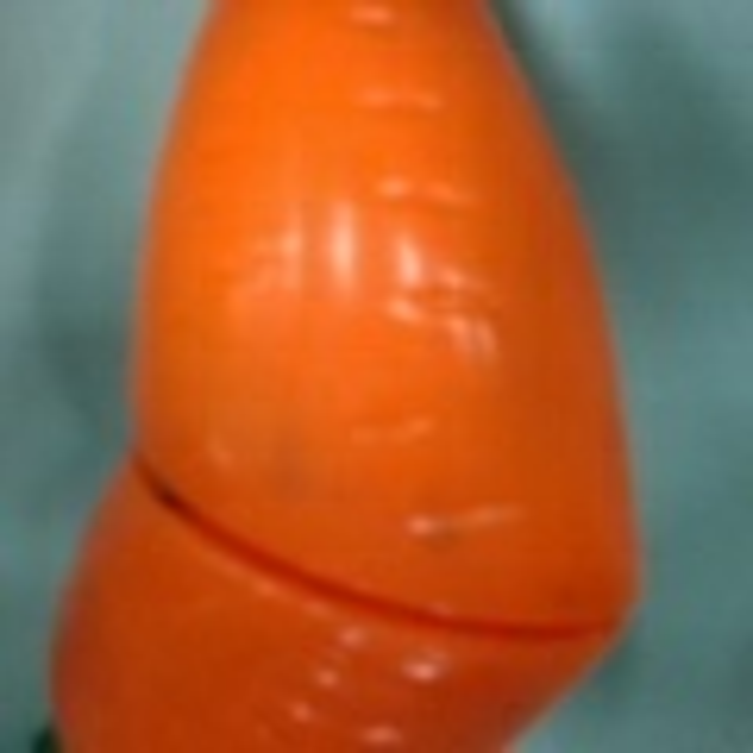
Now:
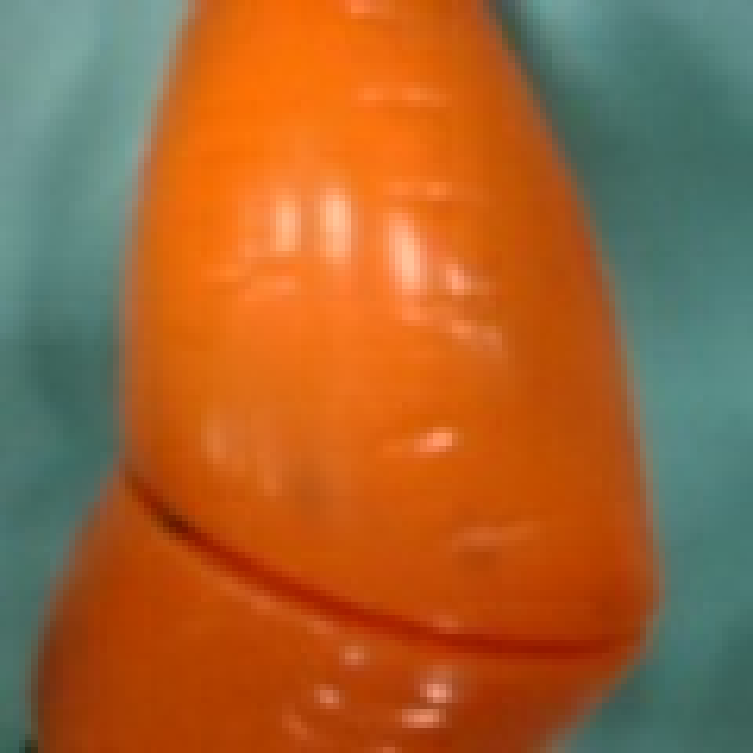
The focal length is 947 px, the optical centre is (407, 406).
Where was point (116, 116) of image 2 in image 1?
[131, 127]
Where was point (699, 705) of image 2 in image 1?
[685, 689]
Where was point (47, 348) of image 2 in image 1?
[64, 347]
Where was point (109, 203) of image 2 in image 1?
[124, 210]
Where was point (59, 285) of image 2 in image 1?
[76, 287]
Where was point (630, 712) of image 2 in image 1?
[619, 695]
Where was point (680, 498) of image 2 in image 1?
[668, 492]
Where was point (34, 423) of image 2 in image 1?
[52, 418]
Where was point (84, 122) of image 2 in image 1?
[101, 133]
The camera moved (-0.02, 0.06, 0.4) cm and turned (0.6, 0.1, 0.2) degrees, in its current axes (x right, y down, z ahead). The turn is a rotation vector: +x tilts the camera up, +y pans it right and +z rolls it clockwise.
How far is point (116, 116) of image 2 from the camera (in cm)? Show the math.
Same point in image 1: (131, 127)
Lens distortion: small
Without the rotation = (131, 127) rotated by (-0.6, -0.1, -0.2) degrees = (129, 139)
Disparity in y = 139 − 116 = 23 px
Pixels from centre = 139 − 406 = -267 px
Depth = (focal length × move down − pixels from centre × move ahead) ÷ disparity = (947 × 0.06 − (-267) × 0.4) ÷ 23 = (56.82 − (-106.8)) ÷ 23 = 163.62 ÷ 23 = 7.1 cm
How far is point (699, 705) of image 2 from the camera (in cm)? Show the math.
Same point in image 1: (685, 689)
Lens distortion: small
Without the rotation = (685, 689) rotated by (-0.6, -0.1, -0.2) degrees = (685, 699)
Disparity in x = 685 − 699 = -14 px
Pixels from centre = 685 − 407 = 278 px
Depth = (focal length × move right − pixels from centre × move ahead) ÷ disparity = (947 × (-0.02) − 278 × 0.4) ÷ (-14) = (-18.94 − 111.2) ÷ (-14) = -130.14 ÷ (-14) = 9.3 cm
